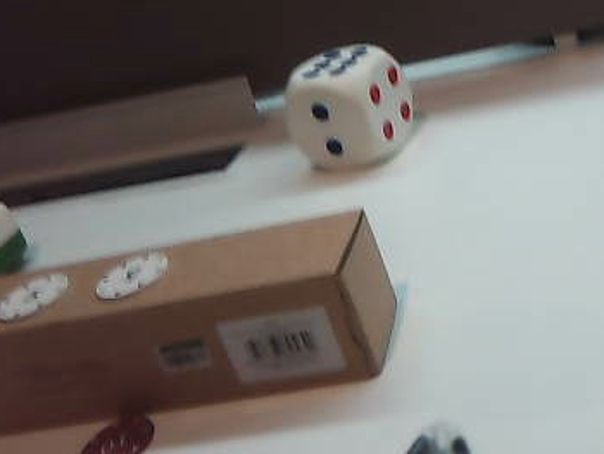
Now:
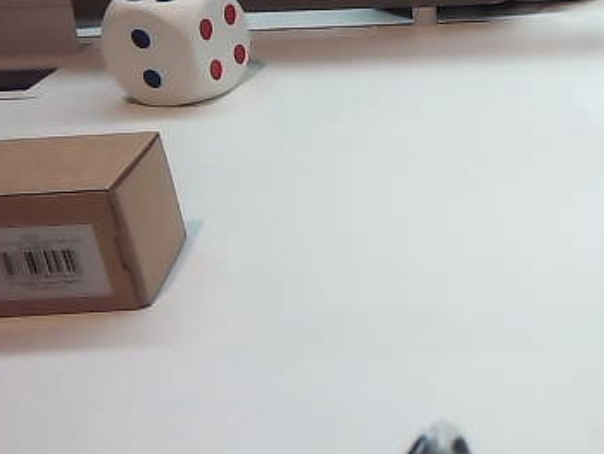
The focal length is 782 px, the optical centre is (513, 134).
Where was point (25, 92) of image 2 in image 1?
[223, 172]
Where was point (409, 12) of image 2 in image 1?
[551, 41]
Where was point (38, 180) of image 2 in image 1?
[272, 271]
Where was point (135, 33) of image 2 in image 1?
[315, 107]
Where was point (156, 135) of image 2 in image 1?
[361, 213]
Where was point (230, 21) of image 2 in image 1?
[394, 83]
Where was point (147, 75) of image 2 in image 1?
[329, 144]
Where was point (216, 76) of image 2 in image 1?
[389, 136]
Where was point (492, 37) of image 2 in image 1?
out of view
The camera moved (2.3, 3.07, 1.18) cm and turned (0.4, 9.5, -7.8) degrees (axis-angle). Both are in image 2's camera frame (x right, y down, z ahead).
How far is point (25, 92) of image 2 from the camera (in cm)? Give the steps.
In image 1: (223, 172)
Lens distortion: small
Corrected for the turn = (223, 172) rotated by (-0.4, -9.5, 7.8) degrees = (61, 129)
Parallax in y = 129 - 92 = 37 px
Pixels from centre = 129 - 134 = -5 px
Depth = (focal length * move down - pixels from centre * move ahead) / parallax = (782 * 3.07 - (-5) * 1.18) / 37 = (2400.74 - (-5.9)) / 37 = 2406.64 / 37 = 65.0 cm
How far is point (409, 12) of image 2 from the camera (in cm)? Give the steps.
In image 1: (551, 41)
Lens distortion: small
Corrected for the turn = (551, 41) rotated by (-0.4, -9.5, 7.8) degrees = (433, 43)
Parallax in y = 43 - 12 = 31 px
Pixels from centre = 43 - 134 = -91 px
Depth = (focal length * move down - pixels from centre * move ahead) / parallax = (782 * 3.07 - (-91) * 1.18) / 31 = (2400.74 - (-107.38)) / 31 = 2508.12 / 31 = 80.9 cm
